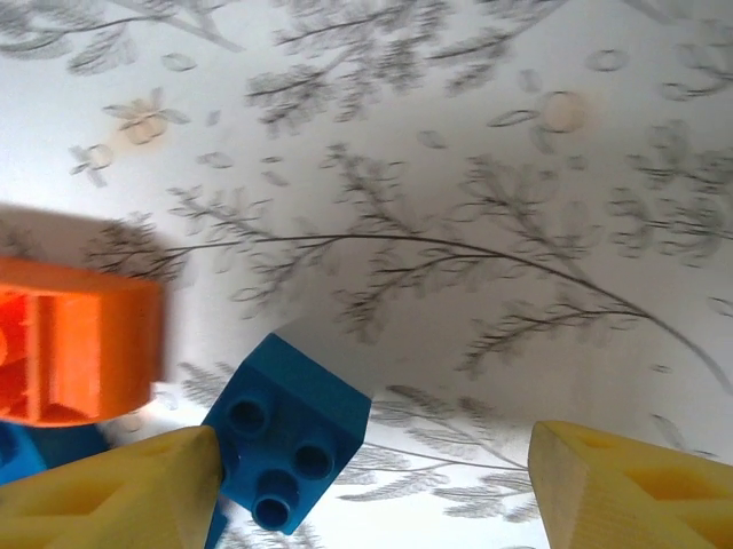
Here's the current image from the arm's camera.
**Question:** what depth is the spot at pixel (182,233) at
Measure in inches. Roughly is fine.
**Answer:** 4 inches

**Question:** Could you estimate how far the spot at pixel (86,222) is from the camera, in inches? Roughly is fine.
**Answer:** 4 inches

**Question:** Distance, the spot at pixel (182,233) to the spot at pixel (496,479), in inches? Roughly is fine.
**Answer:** 4 inches

